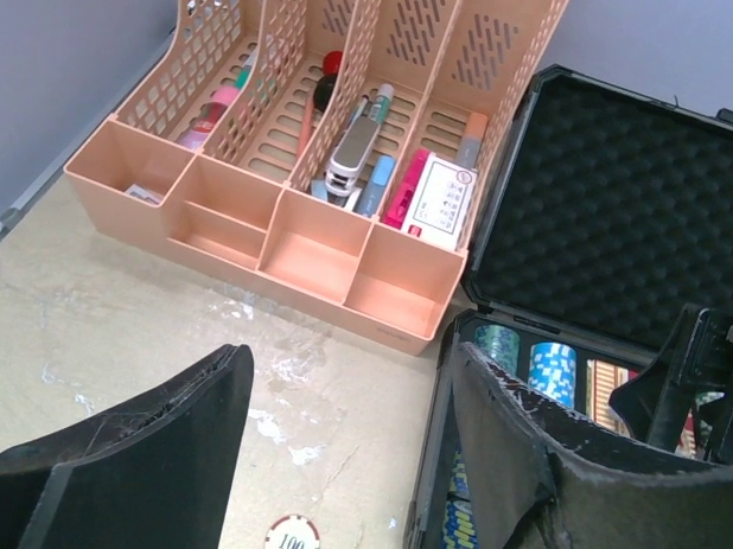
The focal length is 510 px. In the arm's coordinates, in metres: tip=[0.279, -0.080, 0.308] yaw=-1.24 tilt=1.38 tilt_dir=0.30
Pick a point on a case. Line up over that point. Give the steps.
Case: pixel (648, 196)
Where the gripper would land: (297, 494)
Error right in the image ≈ 0.282 m
Error up in the image ≈ 0.233 m
Image right, in the arm's axes = (cos(yaw), sin(yaw)) = (cos(-1.24), sin(-1.24)) = (0.325, -0.946)
Image up, in the arm's axes = (-sin(yaw), cos(yaw)) = (0.946, 0.325)
Move = error right · image right + error up · image up = 0.282 · (0.325, -0.946) + 0.233 · (0.946, 0.325) = (0.312, -0.191) m
Target = tip + move = (0.279, -0.080) + (0.312, -0.191) = (0.591, -0.271) m
Distance to move = √(0.312² + (-0.191)²) = 0.366 m
Lined up before the move (within 0.02 m)? 0.366 ≥ 0.02, so no
